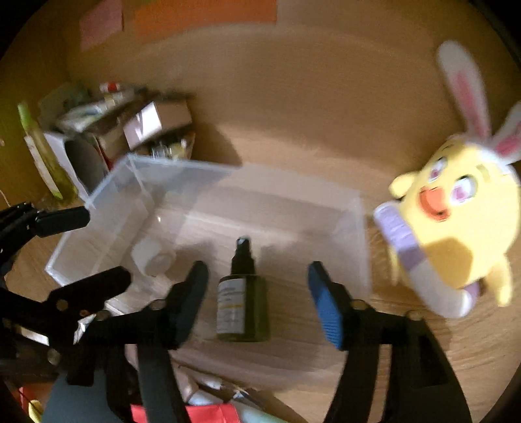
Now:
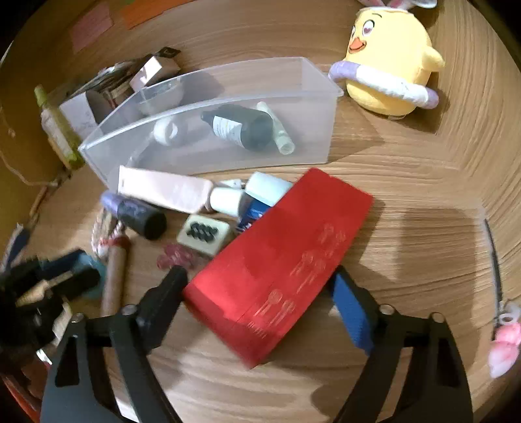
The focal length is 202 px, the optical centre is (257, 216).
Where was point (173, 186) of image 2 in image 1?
hidden
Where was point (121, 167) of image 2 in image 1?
hidden
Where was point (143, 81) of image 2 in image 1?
[138, 136]
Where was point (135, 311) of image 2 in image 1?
on the gripper
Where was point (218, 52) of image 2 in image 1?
[245, 114]
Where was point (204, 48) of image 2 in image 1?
[228, 103]
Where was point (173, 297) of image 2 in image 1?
on the gripper
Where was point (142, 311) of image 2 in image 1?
on the gripper
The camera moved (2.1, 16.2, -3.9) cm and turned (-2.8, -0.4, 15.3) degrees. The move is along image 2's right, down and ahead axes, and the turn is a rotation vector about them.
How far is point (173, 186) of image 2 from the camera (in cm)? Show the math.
Same point in image 1: hidden, so can't triangulate
Estimated depth ≈ 16.0 cm
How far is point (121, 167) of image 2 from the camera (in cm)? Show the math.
Same point in image 1: hidden, so can't triangulate
Estimated depth ≈ 17.0 cm
